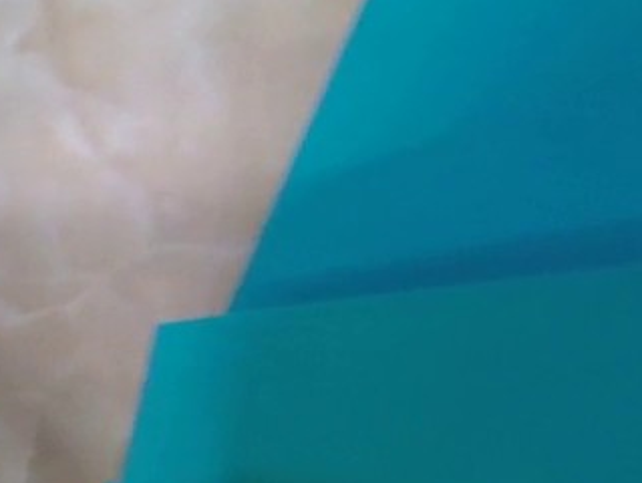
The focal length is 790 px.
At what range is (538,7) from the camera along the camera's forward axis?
0.269ft

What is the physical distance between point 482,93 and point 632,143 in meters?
0.015

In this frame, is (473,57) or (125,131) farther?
(125,131)

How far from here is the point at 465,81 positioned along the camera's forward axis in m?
0.087

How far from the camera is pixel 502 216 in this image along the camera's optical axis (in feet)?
0.282

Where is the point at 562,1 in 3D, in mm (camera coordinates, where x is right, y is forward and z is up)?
(23, 81, 23)

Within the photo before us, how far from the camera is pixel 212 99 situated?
10.6 cm

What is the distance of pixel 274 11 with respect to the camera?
9.9 cm

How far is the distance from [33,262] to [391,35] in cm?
7.2

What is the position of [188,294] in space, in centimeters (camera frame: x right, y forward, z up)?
(-1.9, 11.2, -0.8)

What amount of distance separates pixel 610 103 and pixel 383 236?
0.027m

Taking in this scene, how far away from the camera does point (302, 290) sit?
0.100 m

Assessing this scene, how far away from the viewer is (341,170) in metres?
0.095

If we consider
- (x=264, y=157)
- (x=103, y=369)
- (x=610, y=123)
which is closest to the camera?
(x=610, y=123)

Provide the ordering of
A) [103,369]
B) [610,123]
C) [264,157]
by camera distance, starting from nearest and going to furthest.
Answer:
[610,123] < [264,157] < [103,369]

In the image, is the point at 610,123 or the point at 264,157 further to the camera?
the point at 264,157

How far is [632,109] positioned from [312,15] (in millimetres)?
38

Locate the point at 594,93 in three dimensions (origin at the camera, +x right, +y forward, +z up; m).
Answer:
(0.025, 0.080, 0.014)

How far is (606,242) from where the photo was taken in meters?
0.080

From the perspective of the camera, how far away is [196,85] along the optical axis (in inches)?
4.20

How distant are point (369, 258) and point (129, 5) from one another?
0.051 m
